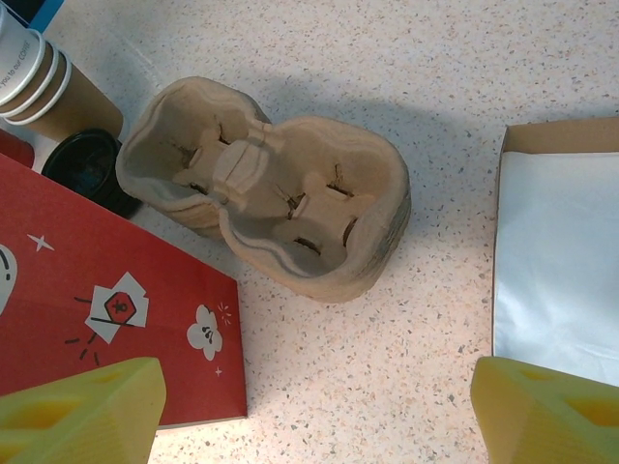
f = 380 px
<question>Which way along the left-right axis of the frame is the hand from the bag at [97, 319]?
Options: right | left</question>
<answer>right</answer>
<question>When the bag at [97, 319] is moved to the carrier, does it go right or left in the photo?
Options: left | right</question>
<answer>right</answer>
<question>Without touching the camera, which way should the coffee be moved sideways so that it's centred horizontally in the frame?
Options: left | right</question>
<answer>right</answer>
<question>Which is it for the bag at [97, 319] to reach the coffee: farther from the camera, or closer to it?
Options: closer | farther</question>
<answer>farther</answer>
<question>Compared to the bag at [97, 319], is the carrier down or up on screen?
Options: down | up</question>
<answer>up</answer>
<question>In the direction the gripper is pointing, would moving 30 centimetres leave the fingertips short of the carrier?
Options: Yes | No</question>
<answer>No</answer>
